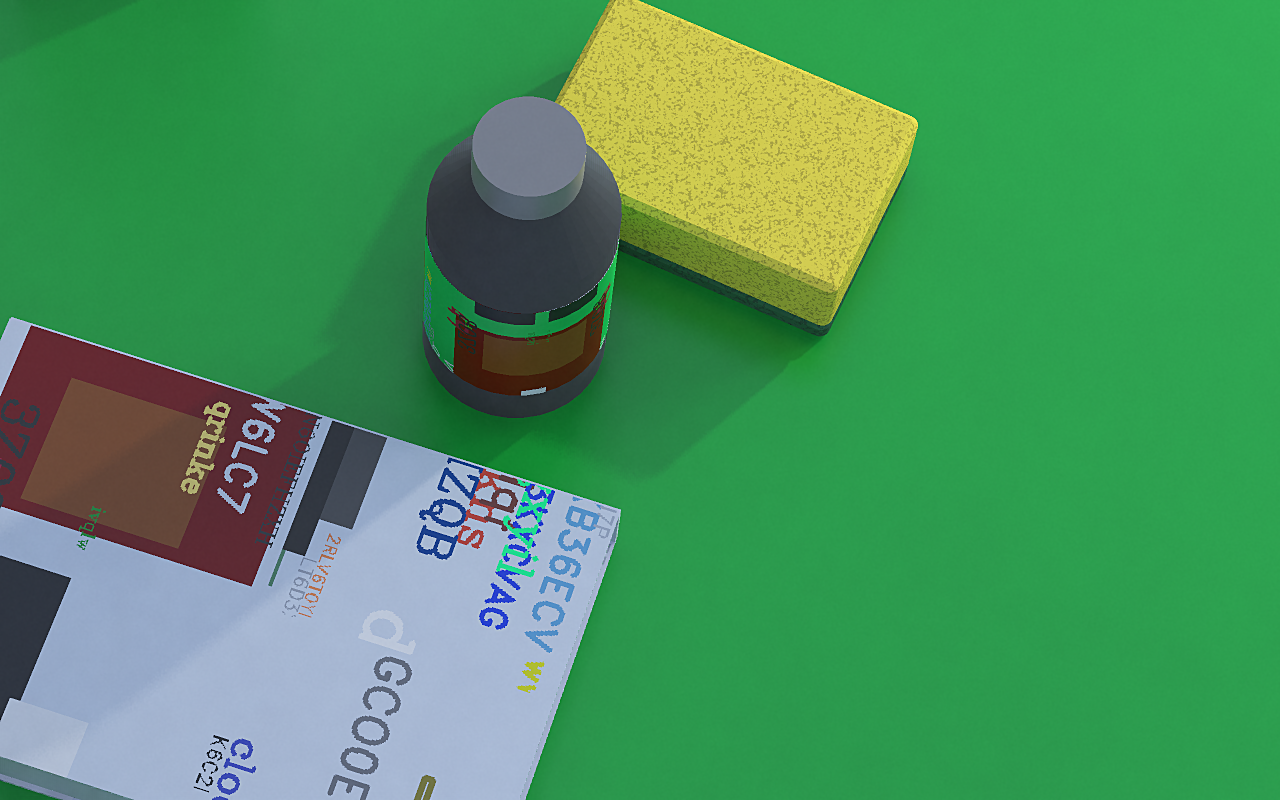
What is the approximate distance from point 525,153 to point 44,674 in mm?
191

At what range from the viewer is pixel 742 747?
1.102m

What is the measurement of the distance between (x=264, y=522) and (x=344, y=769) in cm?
7.5

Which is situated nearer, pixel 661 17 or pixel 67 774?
pixel 67 774

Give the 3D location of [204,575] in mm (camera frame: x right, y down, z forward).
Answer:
(-118, 48, 1092)

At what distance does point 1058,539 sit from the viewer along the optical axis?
1.136m

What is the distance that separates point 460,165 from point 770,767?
7.31 inches

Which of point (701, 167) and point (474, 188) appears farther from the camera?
point (701, 167)

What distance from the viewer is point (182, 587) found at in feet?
3.577

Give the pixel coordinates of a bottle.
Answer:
(520, 261)

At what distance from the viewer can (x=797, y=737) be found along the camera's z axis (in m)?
1.105

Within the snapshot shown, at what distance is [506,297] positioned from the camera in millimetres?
1074

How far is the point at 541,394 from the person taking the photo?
3.705ft

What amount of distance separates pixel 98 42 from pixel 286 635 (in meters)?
0.206

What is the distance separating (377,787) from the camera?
1069mm

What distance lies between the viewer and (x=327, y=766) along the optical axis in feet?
3.514

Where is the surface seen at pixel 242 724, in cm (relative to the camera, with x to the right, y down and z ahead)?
(-10.6, 8.7, 107.5)
